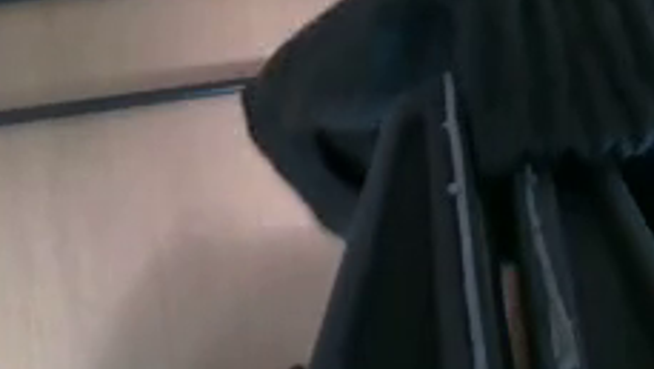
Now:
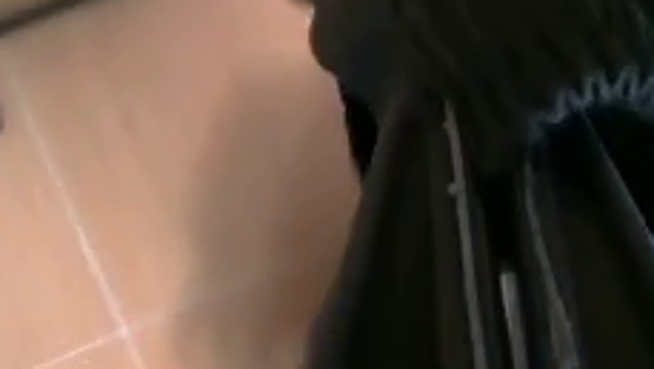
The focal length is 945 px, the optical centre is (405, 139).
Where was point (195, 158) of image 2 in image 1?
[119, 300]
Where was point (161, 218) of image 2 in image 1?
[66, 354]
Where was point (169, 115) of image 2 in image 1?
[105, 250]
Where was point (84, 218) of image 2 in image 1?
out of view
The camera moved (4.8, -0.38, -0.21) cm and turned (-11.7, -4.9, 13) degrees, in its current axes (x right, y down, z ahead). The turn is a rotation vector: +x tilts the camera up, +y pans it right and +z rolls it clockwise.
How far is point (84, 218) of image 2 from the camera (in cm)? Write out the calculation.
Same point in image 1: out of view, so can't triangulate
Estimated depth ≈ 130.8 cm
